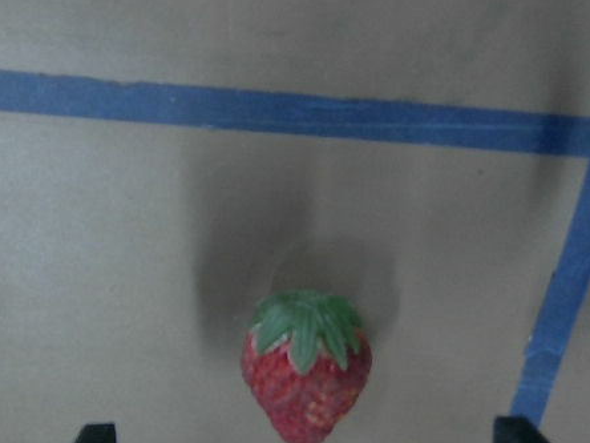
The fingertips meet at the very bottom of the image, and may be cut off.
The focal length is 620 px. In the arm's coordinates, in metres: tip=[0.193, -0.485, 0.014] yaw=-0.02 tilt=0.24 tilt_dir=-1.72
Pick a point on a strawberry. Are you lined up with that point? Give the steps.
Strawberry: at (307, 350)
Going straight down, the gripper lands at: (301, 434)
Gap right in the picture ~ 0.001 m
Gap up in the picture ~ 0.030 m
Picture right, in the arm's axes = (cos(yaw), sin(yaw)) = (cos(-0.02), sin(-0.02)) = (1.000, -0.020)
Picture up, in the arm's axes = (-sin(yaw), cos(yaw)) = (0.020, 1.000)
Move = gap right * picture right + gap up * picture up = 0.001 * (1.000, -0.020) + 0.030 * (0.020, 1.000) = (0.002, 0.030) m
Goal = tip + move = (0.193, -0.485) + (0.002, 0.030) = (0.195, -0.455) m
Distance to move = sqrt(0.002**2 + 0.030**2) = 0.030 m
Lined up (within 0.02 m)? 0.030 >= 0.02, so no
